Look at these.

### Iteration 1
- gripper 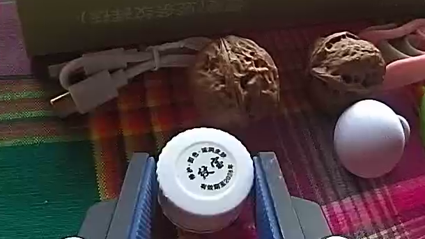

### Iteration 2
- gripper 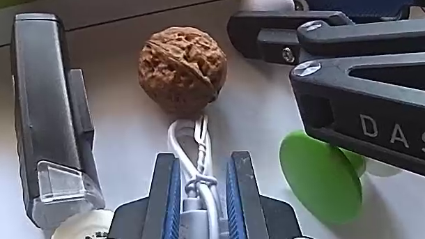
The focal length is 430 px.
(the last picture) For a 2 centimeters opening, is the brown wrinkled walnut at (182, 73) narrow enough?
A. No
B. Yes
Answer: A.
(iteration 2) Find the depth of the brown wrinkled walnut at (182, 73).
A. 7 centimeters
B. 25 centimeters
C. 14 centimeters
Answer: C.
